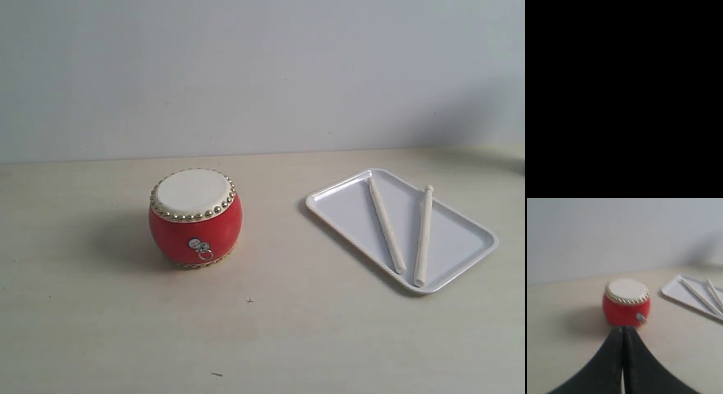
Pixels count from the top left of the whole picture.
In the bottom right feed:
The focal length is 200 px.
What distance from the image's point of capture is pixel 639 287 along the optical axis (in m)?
0.540

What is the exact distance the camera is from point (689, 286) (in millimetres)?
759

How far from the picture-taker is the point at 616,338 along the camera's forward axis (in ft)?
0.323

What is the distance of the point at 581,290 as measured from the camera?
70.0 cm

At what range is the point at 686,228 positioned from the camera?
766mm

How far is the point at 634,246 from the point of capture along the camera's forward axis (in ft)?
2.398

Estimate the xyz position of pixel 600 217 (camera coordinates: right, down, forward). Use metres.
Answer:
(-0.077, -0.244, 0.614)

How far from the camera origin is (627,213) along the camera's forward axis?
63.9 centimetres

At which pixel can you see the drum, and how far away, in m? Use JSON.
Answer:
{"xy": [626, 302], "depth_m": 0.498}

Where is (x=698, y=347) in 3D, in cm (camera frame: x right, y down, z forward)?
(18.9, 13.3, 52.8)

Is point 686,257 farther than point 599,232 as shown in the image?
Yes

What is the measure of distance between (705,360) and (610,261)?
0.443 metres

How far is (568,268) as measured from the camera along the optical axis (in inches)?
27.14

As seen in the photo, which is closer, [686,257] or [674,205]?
[674,205]

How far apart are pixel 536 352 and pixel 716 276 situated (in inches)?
29.18

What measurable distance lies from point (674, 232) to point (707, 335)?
40.1 centimetres

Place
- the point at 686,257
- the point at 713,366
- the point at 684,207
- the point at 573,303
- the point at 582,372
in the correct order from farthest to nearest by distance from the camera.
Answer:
1. the point at 686,257
2. the point at 684,207
3. the point at 573,303
4. the point at 713,366
5. the point at 582,372

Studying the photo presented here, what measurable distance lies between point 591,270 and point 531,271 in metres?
0.199
